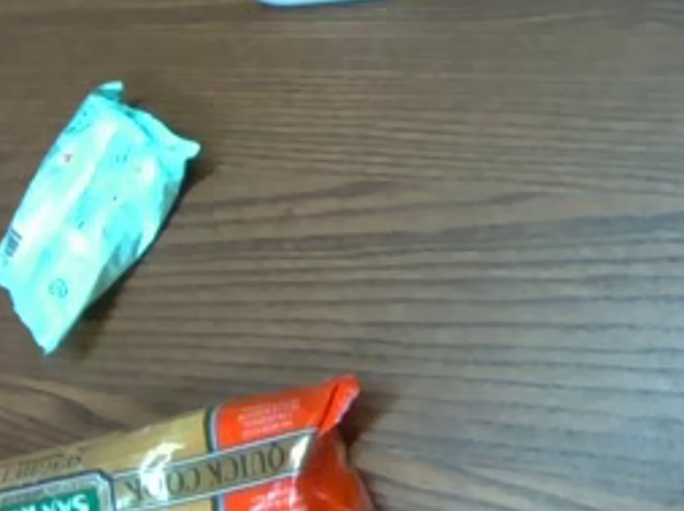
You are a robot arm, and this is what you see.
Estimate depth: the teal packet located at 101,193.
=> approx. 44 cm
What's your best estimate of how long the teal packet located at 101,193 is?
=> approx. 12 cm
